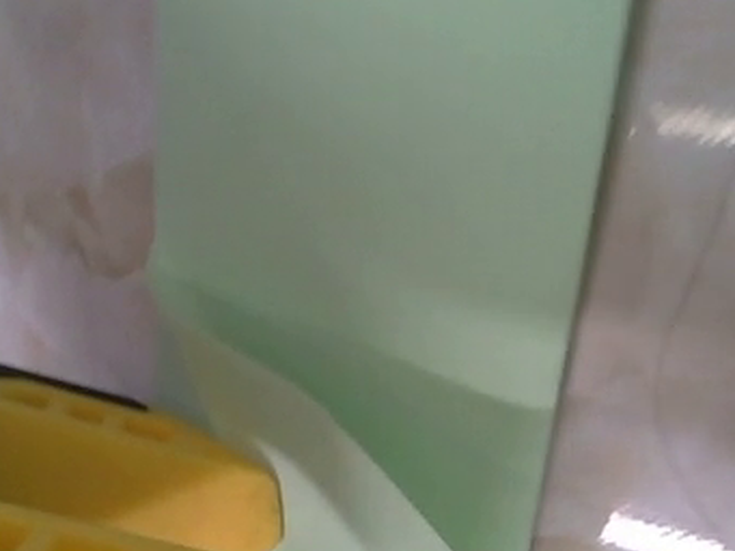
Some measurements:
> distance point <382, 173> and point <307, 442>
I need it in cm. No need to be exact. Leave out the unit.
5
> Give the depth of point <87, 151> relative to the camera. I need it in cm. No need to be exact. Leave out the unit.
19
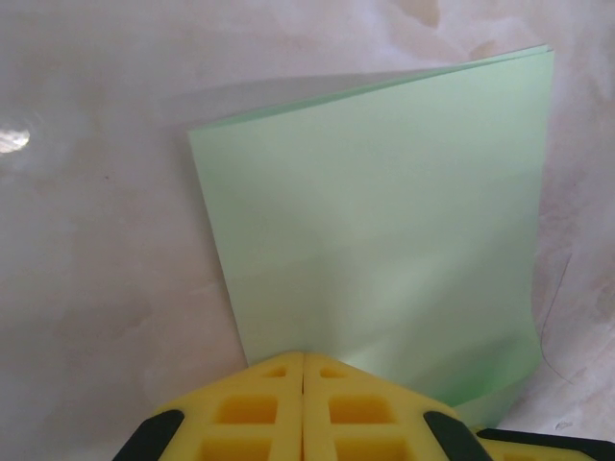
> distance point <51, 330> and point <532, 217>
I need it in cm. No need to be exact. Leave out the unit.
13
> Give the depth of point <510, 39> relative to the camera. I need it in cm. No need to be exact. Leave out the unit.
9
